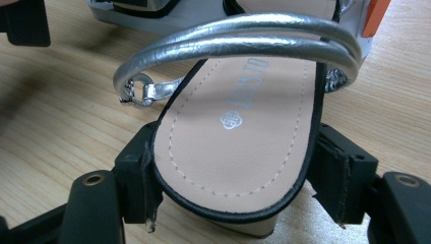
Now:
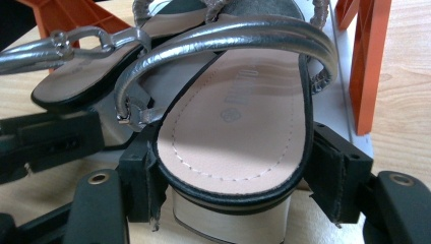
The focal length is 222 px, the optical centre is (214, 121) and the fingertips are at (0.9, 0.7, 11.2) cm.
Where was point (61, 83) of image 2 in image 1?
out of view
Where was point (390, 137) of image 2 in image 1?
[390, 51]
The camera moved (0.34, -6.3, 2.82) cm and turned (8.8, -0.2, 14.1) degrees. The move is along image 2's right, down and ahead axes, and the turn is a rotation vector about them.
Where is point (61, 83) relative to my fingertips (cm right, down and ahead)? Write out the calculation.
Same point in image 1: out of view, so can't triangulate
Depth: about 13.4 cm
Right of the camera: about -9.4 cm
Down from the camera: about -2.3 cm
Offset = (right, down, depth) - fingertips = (-9.4, -2.3, 13.4) - (0.9, 0.7, 11.2) = (-10.3, -3.0, 2.2) cm
Is that point where the fingertips would close? no
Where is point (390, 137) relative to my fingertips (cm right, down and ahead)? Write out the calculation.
Same point in image 1: (390, 51)
Lens distortion: small
Without the rotation = (390, 51) rotated by (-8.8, 0.2, -14.1) degrees = (365, 48)
Parallax in y = 48 - 137 = -89 px
Pixels from centre = 48 - 121 = -73 px
Depth = (focal length * move down - pixels from centre * move ahead) / parallax = (222 * (-6.3) - (-73) * 2.82) / (-89) = (-1398.6 - (-205.86)) / (-89) = -1192.74 / (-89) = 13.4 cm
Right of the camera: about 10.8 cm
Down from the camera: about 1.0 cm
Offset = (right, down, depth) - fingertips = (10.8, 1.0, 13.4) - (0.9, 0.7, 11.2) = (9.9, 0.3, 2.2) cm
Is that point where the fingertips would close? no
